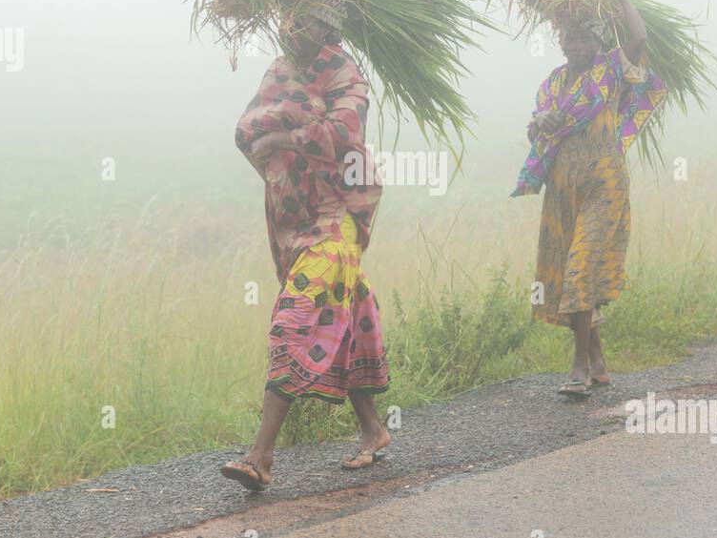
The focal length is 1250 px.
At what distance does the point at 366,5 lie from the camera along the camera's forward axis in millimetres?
5793

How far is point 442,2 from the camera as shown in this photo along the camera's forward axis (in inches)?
240

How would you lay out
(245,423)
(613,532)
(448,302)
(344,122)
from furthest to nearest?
(448,302) > (245,423) > (344,122) > (613,532)

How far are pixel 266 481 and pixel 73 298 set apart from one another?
10.7 ft

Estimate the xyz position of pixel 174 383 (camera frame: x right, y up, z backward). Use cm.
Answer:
(-99, -62, -679)

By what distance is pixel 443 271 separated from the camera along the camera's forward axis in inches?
384

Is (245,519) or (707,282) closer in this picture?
(245,519)

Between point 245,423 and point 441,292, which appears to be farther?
point 441,292

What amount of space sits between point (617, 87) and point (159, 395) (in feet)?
9.81

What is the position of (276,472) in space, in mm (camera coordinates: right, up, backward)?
(-355, -878, -5451)

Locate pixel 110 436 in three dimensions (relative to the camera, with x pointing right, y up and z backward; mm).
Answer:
(-1186, -798, -6051)

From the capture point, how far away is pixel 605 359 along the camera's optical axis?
7.75 meters

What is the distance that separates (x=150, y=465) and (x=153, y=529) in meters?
1.08

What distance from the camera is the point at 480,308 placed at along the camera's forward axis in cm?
806

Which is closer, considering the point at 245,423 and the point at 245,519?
the point at 245,519

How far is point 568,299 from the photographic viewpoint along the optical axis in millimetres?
6772

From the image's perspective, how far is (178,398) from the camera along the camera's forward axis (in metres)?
6.57

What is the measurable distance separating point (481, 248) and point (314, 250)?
16.9ft

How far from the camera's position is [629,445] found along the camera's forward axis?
5.56m

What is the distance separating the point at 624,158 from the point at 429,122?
4.43 ft

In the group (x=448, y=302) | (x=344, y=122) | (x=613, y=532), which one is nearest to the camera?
(x=613, y=532)

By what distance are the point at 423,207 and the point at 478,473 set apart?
14806mm

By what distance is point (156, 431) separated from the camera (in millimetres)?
6210
